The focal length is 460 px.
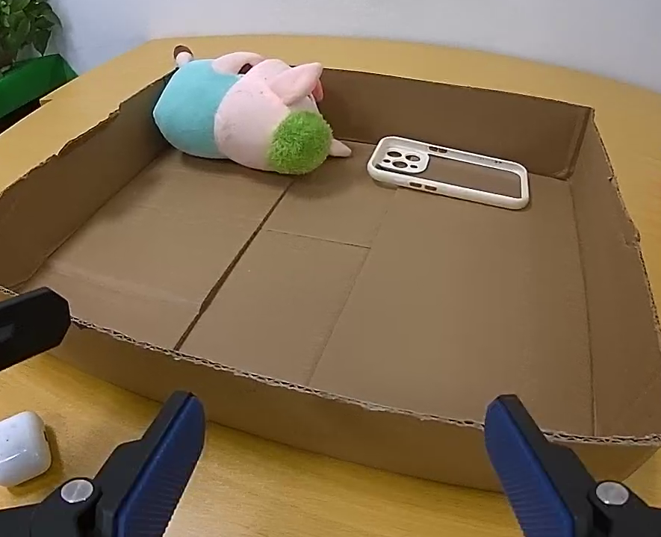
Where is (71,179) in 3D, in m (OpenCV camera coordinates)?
(-0.227, -0.077, 0.350)

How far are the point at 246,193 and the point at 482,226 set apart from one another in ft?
0.671

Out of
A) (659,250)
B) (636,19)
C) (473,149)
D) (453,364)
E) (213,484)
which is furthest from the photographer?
(636,19)

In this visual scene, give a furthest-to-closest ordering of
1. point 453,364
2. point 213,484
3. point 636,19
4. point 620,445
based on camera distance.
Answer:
1. point 636,19
2. point 453,364
3. point 213,484
4. point 620,445

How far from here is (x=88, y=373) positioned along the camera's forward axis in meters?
0.255

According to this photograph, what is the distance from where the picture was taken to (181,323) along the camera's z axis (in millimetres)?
288

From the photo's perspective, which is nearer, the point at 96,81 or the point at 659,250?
the point at 659,250

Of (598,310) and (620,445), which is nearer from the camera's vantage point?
(620,445)

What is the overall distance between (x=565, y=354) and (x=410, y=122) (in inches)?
10.82

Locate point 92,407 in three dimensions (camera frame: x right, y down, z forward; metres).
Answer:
(-0.145, 0.084, 0.243)

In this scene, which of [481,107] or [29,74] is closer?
[481,107]

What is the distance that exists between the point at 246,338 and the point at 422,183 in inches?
8.15

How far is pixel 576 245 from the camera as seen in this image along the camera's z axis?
1.107 ft

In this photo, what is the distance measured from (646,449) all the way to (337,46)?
0.846m

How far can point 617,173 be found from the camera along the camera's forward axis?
44.7 centimetres

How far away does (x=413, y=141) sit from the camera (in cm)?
44.5

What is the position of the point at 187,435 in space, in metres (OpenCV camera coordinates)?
(-0.035, 0.040, 0.102)

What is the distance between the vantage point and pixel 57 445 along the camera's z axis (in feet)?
0.727

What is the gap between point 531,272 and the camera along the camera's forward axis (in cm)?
31.6

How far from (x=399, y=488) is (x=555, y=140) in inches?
13.75

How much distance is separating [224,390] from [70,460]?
0.123 metres

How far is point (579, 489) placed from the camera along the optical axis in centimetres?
7.1

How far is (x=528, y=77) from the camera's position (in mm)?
703
